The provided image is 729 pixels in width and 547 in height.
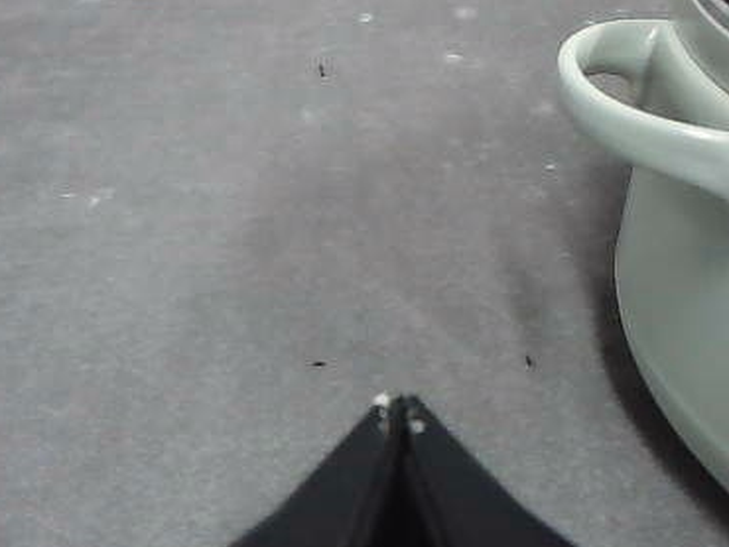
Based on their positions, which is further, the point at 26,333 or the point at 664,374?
the point at 26,333

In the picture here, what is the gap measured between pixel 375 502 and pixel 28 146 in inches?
15.43

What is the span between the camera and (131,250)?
0.370 meters

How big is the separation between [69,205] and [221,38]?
7.59 inches

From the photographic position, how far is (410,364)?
1.014 feet

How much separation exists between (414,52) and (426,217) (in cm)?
17.6

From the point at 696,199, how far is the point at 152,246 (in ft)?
0.755

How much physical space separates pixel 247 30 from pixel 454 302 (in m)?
0.294

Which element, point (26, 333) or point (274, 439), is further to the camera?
point (26, 333)

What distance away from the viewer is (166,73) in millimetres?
509

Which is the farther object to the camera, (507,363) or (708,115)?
(507,363)

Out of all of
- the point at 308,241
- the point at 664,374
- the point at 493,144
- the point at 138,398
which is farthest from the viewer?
the point at 493,144

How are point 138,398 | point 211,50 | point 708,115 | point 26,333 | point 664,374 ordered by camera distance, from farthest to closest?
point 211,50, point 26,333, point 138,398, point 664,374, point 708,115

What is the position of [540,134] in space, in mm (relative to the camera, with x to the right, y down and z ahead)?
(87, -69, 437)

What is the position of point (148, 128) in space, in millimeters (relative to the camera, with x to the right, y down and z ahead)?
(-109, -73, 456)

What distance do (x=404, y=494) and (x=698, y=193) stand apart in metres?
0.136

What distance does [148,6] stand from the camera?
59.4 cm

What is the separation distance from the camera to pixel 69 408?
0.298 metres

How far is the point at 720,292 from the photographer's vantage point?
8.40 inches

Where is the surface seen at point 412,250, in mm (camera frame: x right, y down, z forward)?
(20, -9, 363)

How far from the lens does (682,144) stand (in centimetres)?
18.4

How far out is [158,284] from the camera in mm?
351

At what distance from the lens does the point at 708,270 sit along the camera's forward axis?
216mm
